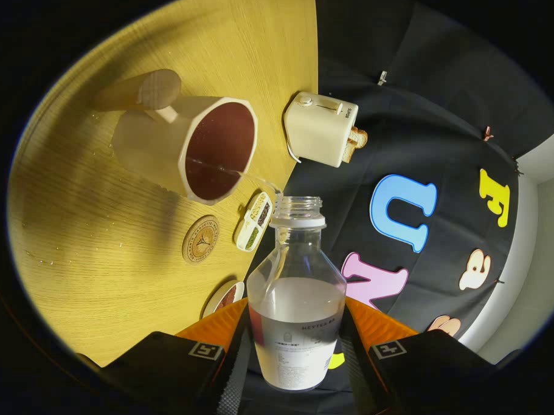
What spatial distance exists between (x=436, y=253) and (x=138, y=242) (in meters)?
0.97

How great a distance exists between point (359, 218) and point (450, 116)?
96.9 cm

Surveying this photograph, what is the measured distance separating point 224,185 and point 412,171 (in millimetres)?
890

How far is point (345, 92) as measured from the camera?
2.838ft

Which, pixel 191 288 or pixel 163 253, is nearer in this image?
pixel 163 253

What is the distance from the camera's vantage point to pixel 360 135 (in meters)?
0.47

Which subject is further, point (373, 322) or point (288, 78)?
point (288, 78)

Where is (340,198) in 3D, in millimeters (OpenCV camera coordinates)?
(249, -40, 752)

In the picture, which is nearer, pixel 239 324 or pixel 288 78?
pixel 239 324

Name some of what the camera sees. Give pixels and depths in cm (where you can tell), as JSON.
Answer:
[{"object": "round coaster", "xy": [200, 239], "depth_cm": 27.9}, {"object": "wooden bench", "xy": [106, 256]}, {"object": "small cream toaster", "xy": [322, 128], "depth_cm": 40.1}, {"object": "bottle", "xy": [296, 292], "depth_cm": 9.5}, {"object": "cup", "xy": [191, 147]}]

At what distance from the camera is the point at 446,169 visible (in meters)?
0.70

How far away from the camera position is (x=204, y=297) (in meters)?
0.33

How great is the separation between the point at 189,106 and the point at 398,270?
85.1cm

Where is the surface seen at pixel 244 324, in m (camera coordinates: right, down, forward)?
(-0.022, 0.079, 0.098)

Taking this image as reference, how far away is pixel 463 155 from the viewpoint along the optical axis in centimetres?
69.9

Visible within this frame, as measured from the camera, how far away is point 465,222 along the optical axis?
63.7cm

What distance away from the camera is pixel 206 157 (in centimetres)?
14.7

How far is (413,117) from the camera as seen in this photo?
2.568 ft
